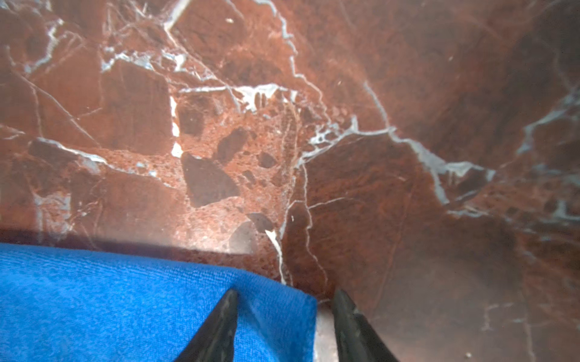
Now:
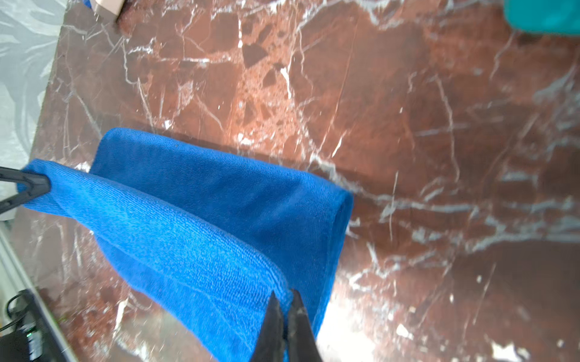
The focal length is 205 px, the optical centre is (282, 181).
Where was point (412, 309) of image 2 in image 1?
out of view
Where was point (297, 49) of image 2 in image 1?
[299, 202]
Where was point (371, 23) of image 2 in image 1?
[435, 197]
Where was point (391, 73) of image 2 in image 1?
[459, 292]
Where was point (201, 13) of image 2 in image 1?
[76, 45]
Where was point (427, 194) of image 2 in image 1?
out of view
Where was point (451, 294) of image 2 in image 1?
out of view
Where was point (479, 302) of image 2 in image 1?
out of view
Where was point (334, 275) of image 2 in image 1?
out of view
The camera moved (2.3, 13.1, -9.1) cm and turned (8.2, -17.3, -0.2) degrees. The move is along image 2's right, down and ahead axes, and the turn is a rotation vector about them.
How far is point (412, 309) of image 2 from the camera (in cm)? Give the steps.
Match in image 1: out of view, so can't triangulate
Estimated depth: about 13.3 cm
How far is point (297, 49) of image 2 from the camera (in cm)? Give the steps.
Match in image 1: (299, 202)
Lens distortion: small, but non-square pixels can throw off triangulation
Estimated depth: about 17.9 cm
